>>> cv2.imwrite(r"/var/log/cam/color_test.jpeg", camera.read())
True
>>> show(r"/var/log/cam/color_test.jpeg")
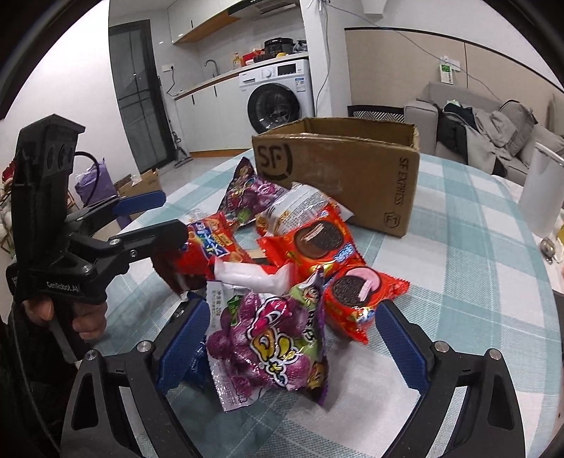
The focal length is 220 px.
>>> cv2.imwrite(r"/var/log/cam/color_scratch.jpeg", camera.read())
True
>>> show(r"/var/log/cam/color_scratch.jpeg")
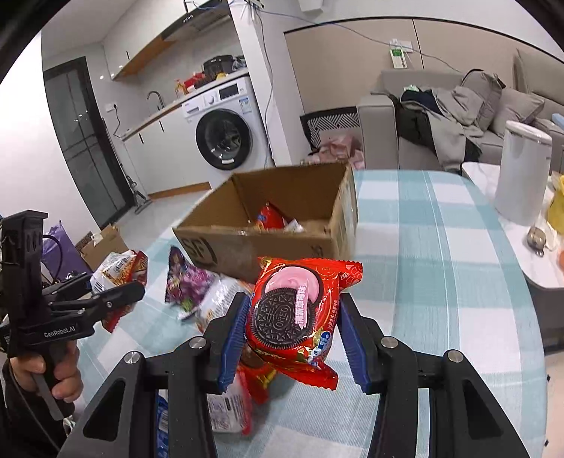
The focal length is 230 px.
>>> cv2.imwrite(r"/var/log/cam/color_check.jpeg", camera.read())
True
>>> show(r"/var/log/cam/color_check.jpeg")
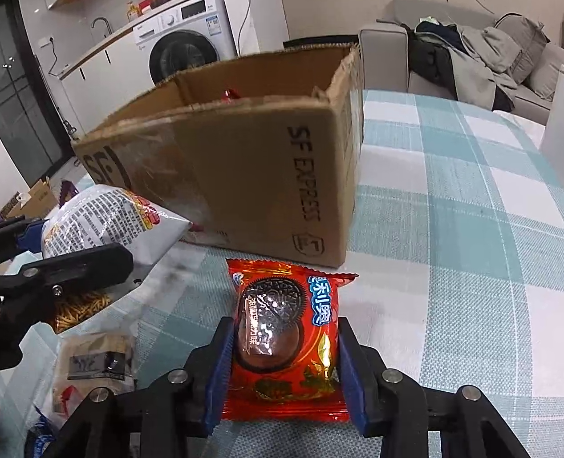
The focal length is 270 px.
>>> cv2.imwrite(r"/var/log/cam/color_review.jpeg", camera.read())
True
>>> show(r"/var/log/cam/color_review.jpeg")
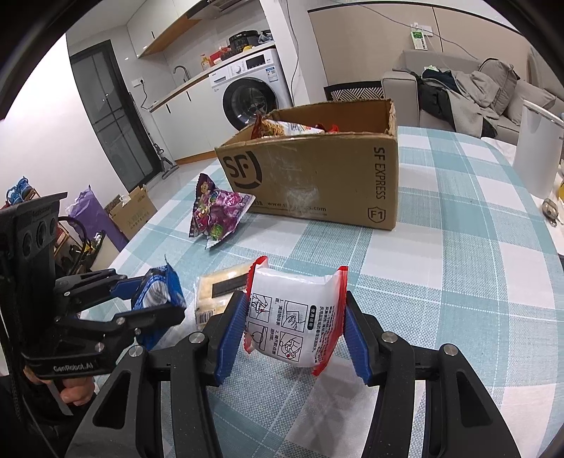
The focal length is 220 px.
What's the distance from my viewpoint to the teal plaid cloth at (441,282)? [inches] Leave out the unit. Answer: 6.0
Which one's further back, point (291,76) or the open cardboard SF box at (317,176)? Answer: point (291,76)
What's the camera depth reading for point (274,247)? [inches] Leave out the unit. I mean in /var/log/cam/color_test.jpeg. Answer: 6.9
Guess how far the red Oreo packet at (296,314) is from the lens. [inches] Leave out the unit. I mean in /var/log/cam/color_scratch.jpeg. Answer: 3.8
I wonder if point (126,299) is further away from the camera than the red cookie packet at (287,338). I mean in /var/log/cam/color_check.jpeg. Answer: yes
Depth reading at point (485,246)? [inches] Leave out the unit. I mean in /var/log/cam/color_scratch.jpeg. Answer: 8.8
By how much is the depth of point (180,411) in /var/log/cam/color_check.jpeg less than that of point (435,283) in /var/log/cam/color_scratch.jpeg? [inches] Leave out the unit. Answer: 5.9
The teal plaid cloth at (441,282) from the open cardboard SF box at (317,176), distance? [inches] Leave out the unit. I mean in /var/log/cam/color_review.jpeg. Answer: 5.8
